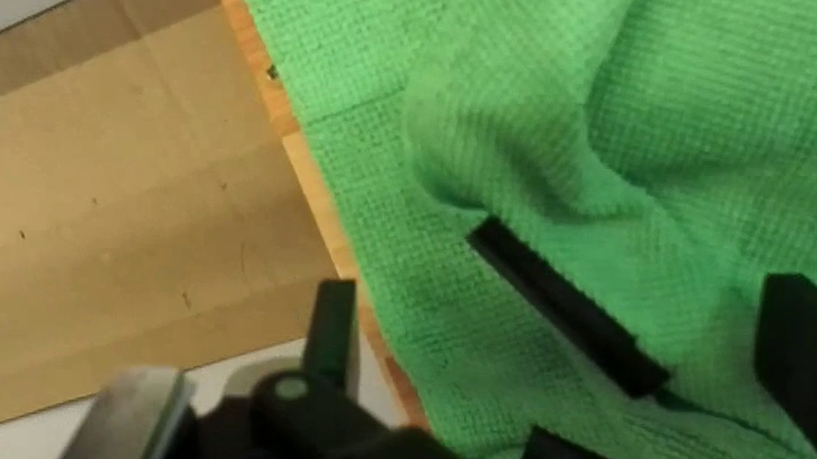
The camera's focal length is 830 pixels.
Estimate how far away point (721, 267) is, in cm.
16.9
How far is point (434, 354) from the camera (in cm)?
19.2
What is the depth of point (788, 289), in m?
0.148
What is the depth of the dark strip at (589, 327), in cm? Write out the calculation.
Physical size ≈ 4.6 cm
Opposite edges: (482, 224), (656, 392)
Size in pixels = √((656 - 482)² + (392 - 224)²) = 242 px
Depth = focal length · physical size / size in pixels = 830 · 4.6 / 242 = 15.8 cm
